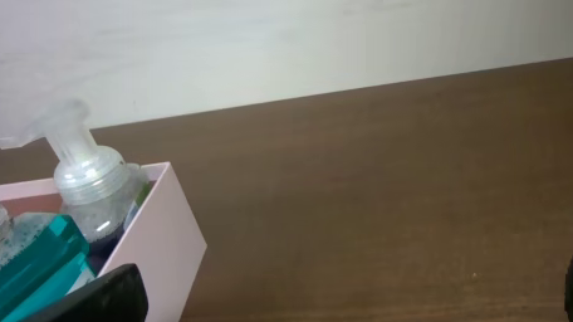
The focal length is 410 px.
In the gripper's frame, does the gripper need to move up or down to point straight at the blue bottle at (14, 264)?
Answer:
down
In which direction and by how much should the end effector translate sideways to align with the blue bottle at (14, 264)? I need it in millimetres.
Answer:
left: 148 millimetres
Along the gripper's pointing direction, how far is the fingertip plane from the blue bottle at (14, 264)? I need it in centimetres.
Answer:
7.0 centimetres
